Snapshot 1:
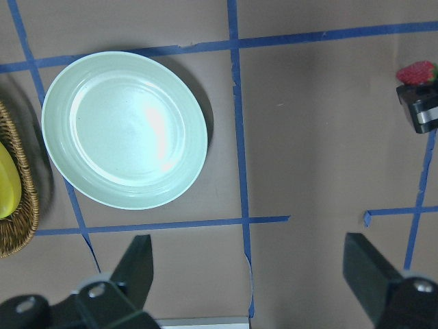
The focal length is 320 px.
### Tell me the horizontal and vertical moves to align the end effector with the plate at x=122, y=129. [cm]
14.2 left, then 3.0 up

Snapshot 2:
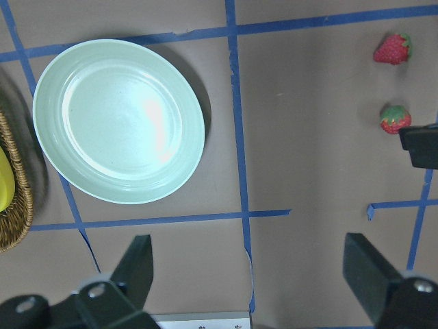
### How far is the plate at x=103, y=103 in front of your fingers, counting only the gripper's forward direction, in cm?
22.6

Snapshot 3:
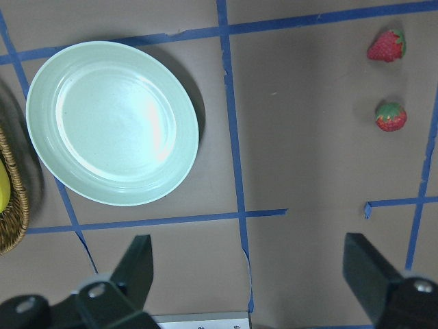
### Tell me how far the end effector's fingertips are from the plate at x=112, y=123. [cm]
27.7

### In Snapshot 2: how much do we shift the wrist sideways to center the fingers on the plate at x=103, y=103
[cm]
15.7 left

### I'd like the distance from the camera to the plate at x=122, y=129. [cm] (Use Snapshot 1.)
39.5

